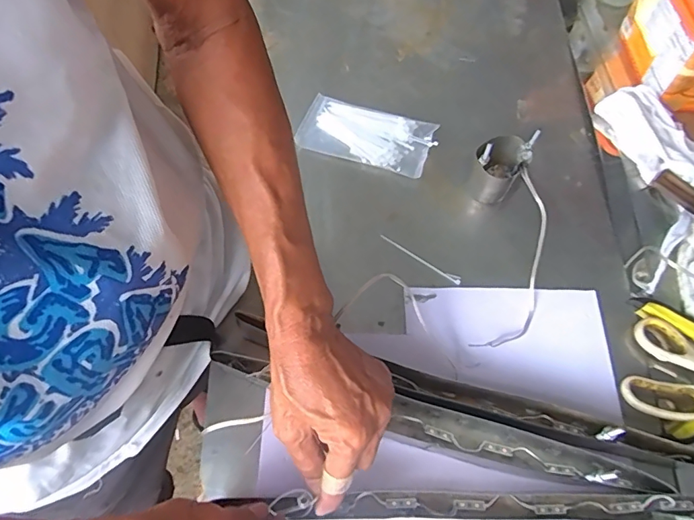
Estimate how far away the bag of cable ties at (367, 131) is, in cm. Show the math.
Opposite edges: (301, 121), (428, 153)
Real span ≈ 15.9 cm
Span in pixels = √((428 - 301)² + (153 - 121)²) = 131 px
Focal length ≈ 470 px
Distance from the camera = focal length × real span / span in pixels = 470 × 15.9 / 131 = 57.0 cm
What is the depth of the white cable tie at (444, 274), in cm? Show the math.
Opposite edges: (382, 234), (461, 283)
Real span ≈ 10.0 cm
Span in pixels = √((461 - 382)² + (283 - 234)²) = 93 px
Distance from the camera = focal length × real span / span in pixels = 470 × 10.0 / 93 = 50.5 cm
